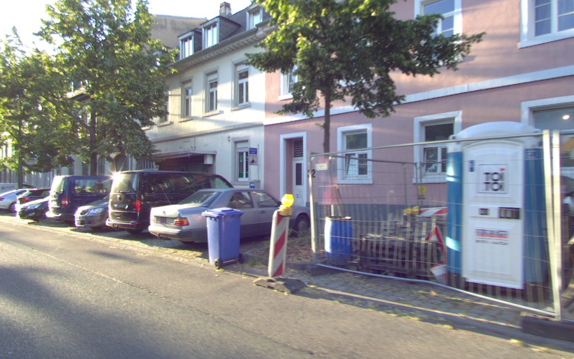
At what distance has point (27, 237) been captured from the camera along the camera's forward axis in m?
11.4

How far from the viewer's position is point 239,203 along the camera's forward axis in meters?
9.45

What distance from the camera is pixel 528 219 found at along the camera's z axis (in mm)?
4763

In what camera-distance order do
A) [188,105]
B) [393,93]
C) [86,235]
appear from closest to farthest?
[393,93] < [86,235] < [188,105]

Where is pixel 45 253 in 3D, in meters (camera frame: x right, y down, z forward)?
(-5.65, 1.68, 8.52)

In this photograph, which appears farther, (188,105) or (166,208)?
(188,105)

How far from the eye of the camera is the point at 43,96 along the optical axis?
17566 mm

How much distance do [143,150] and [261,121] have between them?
6.03m

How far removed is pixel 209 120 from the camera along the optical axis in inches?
755

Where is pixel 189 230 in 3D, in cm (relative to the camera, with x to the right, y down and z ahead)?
(-211, 107, 795)

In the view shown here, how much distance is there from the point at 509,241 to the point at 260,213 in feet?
18.9

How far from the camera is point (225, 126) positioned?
719 inches

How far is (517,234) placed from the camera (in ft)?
15.8

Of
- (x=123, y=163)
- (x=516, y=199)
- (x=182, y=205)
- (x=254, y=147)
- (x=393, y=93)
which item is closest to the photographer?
(x=516, y=199)

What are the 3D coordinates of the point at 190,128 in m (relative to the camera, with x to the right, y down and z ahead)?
(-5.35, -2.73, 20.21)

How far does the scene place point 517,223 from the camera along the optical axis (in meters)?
4.82

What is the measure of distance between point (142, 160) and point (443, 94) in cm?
1626

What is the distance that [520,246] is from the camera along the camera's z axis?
478 centimetres

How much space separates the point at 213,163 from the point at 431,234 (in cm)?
1408

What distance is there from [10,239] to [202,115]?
1050 cm

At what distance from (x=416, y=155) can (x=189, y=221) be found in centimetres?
759

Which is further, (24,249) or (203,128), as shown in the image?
(203,128)

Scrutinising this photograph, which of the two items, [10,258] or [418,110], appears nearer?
[10,258]
